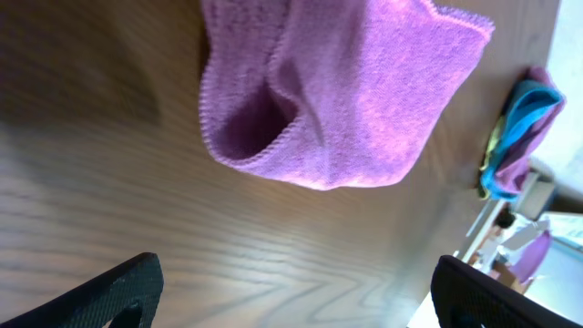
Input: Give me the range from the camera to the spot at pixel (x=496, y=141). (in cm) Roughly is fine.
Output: 54 cm
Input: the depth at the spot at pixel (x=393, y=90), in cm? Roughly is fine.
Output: 16 cm
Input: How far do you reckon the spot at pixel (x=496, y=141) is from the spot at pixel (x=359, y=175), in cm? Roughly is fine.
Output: 49 cm
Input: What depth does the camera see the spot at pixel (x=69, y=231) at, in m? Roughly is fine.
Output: 0.12 m
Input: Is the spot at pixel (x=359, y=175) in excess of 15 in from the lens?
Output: no
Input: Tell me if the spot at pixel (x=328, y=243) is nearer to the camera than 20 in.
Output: yes
